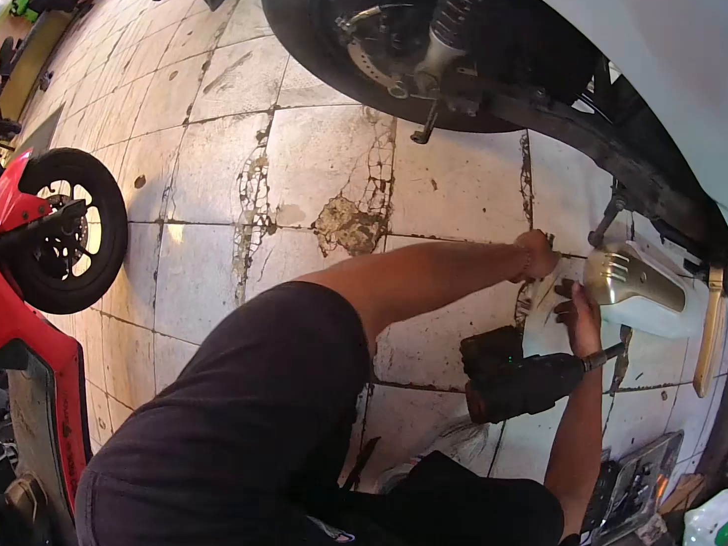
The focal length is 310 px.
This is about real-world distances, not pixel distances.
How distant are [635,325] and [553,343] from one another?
0.259 m

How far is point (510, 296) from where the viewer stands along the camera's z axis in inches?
22.04

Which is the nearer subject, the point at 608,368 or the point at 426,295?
the point at 426,295

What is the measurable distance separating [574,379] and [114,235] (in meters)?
1.075

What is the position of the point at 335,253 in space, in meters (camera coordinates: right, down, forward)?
(-0.058, -0.039, 0.616)

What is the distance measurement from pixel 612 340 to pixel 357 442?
0.647 metres

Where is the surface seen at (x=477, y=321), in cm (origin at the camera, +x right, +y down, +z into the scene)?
(22.5, 9.6, 57.4)

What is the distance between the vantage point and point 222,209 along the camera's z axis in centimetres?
66.9

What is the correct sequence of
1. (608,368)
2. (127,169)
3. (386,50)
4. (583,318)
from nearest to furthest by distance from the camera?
1. (386,50)
2. (583,318)
3. (608,368)
4. (127,169)

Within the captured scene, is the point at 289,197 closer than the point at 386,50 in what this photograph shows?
No

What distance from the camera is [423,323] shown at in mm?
585

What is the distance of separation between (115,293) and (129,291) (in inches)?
3.36

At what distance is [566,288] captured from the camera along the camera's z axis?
0.468 m

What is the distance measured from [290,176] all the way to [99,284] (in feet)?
2.119

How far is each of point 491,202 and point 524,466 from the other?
0.594 metres

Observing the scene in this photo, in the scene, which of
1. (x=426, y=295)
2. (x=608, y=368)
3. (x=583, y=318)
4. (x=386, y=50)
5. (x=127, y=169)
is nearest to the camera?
(x=426, y=295)

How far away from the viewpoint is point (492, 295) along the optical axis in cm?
57.4

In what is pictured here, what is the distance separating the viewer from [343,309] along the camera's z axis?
0.219 metres

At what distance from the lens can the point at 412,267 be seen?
271 millimetres

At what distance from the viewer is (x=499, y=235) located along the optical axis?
575 millimetres

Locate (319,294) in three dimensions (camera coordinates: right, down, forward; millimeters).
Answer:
(-32, 16, 223)

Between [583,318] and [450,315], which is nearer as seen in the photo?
[583,318]

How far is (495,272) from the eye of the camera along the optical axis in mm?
347
